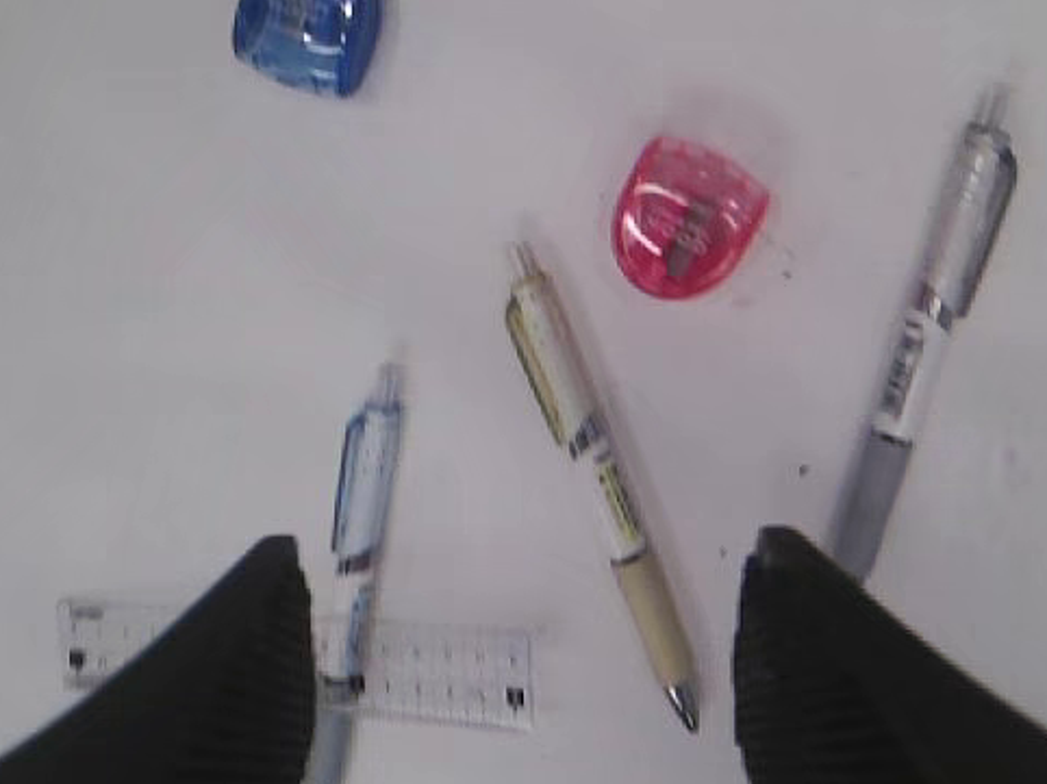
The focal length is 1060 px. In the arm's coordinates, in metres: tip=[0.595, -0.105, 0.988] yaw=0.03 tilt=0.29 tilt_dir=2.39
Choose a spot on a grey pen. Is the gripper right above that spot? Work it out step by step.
Grey pen: pixel (372, 433)
Where the gripper would land: (636, 291)
Offset right in the picture ~ -0.077 m
Offset up in the picture ~ -0.046 m
Picture right, in the arm's axes = (cos(yaw), sin(yaw)) = (cos(0.03), sin(0.03)) = (1.000, 0.030)
Picture up, in the arm's axes = (-sin(yaw), cos(yaw)) = (-0.030, 1.000)
Move = offset right * picture right + offset up * picture up = -0.077 * (1.000, 0.030) + (-0.046) * (-0.030, 1.000) = (-0.076, -0.048) m
New position = tip + move = (0.595, -0.105) + (-0.076, -0.048) = (0.519, -0.153) m
Length of the move = sqrt((-0.076)**2 + (-0.048)**2) = 0.090 m
Lined up (within 0.02 m)? 0.090 >= 0.02, so no
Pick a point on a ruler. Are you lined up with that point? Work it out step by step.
Ruler: pixel (444, 674)
Where the gripper would land: (636, 291)
Offset right in the picture ~ -0.058 m
Offset up in the picture ~ -0.124 m
Picture right, in the arm's axes = (cos(yaw), sin(yaw)) = (cos(0.03), sin(0.03)) = (1.000, 0.030)
Picture up, in the arm's axes = (-sin(yaw), cos(yaw)) = (-0.030, 1.000)
Move = offset right * picture right + offset up * picture up = -0.058 * (1.000, 0.030) + (-0.124) * (-0.030, 1.000) = (-0.054, -0.126) m
New position = tip + move = (0.595, -0.105) + (-0.054, -0.126) = (0.541, -0.231) m
Length of the move = sqrt((-0.054)**2 + (-0.126)**2) = 0.137 m
Lined up (within 0.02 m)? 0.137 >= 0.02, so no
